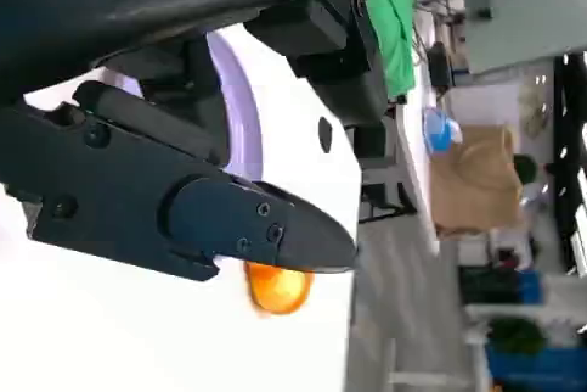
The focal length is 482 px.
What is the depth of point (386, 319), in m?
3.03
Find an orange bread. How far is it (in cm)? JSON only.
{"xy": [275, 287], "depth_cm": 45.7}
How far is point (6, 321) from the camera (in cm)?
23.5
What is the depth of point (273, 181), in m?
0.55
